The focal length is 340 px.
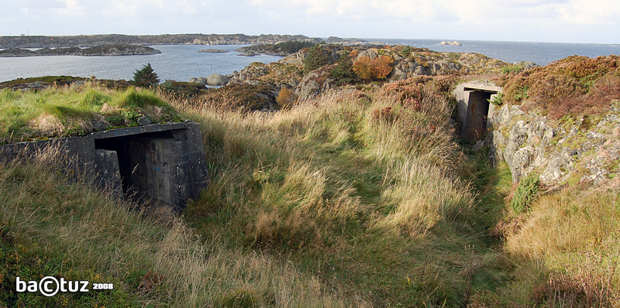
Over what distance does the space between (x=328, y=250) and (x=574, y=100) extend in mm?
6265

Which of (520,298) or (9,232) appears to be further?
(520,298)

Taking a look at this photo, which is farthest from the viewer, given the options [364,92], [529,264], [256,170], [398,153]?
[364,92]

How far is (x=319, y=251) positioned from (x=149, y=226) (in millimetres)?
2372

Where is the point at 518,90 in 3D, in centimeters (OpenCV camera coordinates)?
(523, -160, 841)

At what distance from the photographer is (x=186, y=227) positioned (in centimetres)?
497

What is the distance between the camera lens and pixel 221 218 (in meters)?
5.18

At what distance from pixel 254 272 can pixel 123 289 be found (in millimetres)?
1415

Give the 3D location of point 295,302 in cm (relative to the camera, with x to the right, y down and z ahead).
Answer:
(-14, 144, 326)

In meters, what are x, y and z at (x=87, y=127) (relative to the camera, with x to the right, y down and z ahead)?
(-3.24, -0.39, 4.88)

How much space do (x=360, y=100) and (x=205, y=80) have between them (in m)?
49.4

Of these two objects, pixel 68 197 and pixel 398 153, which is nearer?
pixel 68 197

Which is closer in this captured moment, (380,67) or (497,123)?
(497,123)

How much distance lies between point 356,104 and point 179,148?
562 centimetres

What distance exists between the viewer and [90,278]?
2873 millimetres

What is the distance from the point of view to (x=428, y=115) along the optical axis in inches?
373

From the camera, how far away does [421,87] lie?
36.6ft

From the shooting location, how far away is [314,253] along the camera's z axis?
459cm

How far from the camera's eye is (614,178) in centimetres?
518

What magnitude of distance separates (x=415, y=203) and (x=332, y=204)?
4.67 feet

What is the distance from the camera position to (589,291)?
3.50m

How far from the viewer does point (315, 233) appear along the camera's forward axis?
4828 millimetres

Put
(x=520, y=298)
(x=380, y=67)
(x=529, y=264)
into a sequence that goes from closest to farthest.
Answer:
(x=520, y=298) → (x=529, y=264) → (x=380, y=67)
